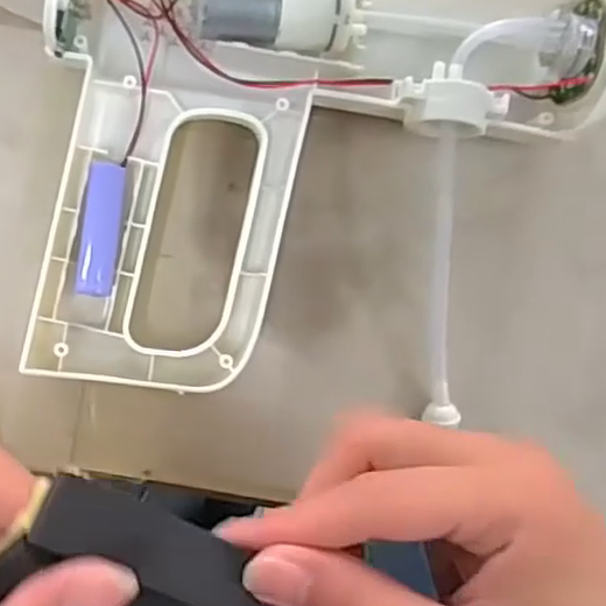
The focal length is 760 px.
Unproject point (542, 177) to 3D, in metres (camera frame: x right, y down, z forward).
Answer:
(0.098, -0.053, 0.346)

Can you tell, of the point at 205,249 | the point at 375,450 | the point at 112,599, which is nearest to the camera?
the point at 112,599

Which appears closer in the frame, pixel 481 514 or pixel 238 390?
pixel 481 514

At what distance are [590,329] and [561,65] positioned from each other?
0.366 feet

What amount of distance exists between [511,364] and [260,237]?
121 mm

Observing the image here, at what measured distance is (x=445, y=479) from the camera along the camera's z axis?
0.723 feet

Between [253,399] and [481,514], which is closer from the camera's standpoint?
[481,514]

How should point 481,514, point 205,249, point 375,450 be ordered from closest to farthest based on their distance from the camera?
point 481,514
point 375,450
point 205,249

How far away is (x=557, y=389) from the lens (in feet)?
1.132

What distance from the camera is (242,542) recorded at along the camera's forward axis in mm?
222

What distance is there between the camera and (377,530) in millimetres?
217

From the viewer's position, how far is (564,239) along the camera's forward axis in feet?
1.154

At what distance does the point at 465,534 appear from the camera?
0.702 ft

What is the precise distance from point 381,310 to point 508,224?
0.220 ft

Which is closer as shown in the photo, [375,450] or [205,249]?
[375,450]

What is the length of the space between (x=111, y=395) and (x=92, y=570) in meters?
0.122

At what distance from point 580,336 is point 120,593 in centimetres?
23.9

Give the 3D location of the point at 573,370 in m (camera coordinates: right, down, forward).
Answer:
(0.112, 0.029, 0.349)

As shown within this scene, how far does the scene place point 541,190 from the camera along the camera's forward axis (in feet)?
1.139

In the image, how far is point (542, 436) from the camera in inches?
13.42

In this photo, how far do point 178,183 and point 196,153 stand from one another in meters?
0.015

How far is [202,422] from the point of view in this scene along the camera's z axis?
311 mm

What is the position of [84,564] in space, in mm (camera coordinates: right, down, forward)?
(-56, 67, 187)
